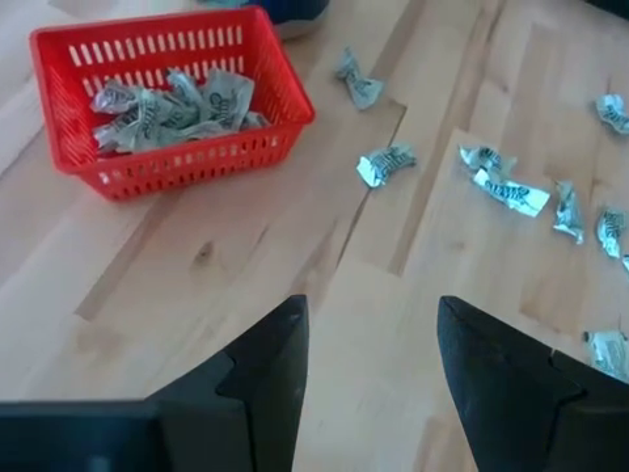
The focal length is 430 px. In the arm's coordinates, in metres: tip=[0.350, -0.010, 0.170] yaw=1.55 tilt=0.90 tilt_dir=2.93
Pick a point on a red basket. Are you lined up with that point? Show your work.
Red basket: at (127, 50)
Spot straight below the gripper: (291, 410)
Error right in the image ≈ -0.132 m
Error up in the image ≈ 0.222 m
Image right, in the arm's axes = (cos(yaw), sin(yaw)) = (cos(1.55), sin(1.55)) = (0.021, 1.000)
Image up, in the arm's axes = (-sin(yaw), cos(yaw)) = (-1.000, 0.021)
Move = error right × image right + error up × image up = -0.132 × (0.021, 1.000) + 0.222 × (-1.000, 0.021) = (-0.225, -0.127) m
Target = tip + move = (0.350, -0.010) + (-0.225, -0.127) = (0.125, -0.137) m
Distance to move = √((-0.225)² + (-0.127)²) = 0.258 m
Lined up (within 0.02 m)? 0.258 ≥ 0.02, so no
